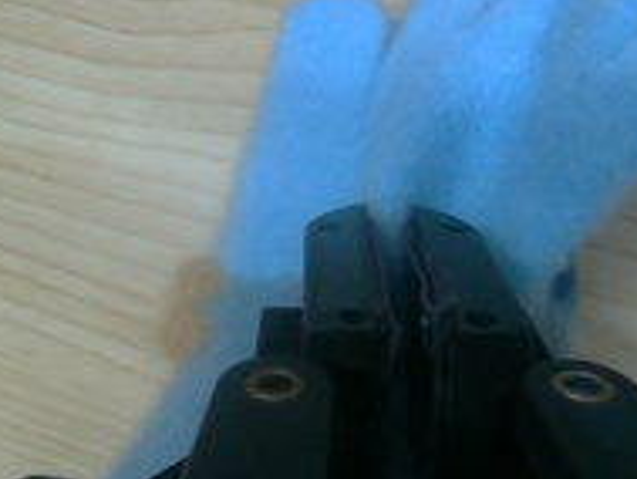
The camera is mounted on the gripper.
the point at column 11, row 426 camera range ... 4.9 inches
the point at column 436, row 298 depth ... 3.2 inches
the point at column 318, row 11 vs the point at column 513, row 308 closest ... the point at column 513, row 308
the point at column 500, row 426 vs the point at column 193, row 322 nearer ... the point at column 500, row 426
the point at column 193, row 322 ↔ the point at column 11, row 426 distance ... 1.5 inches
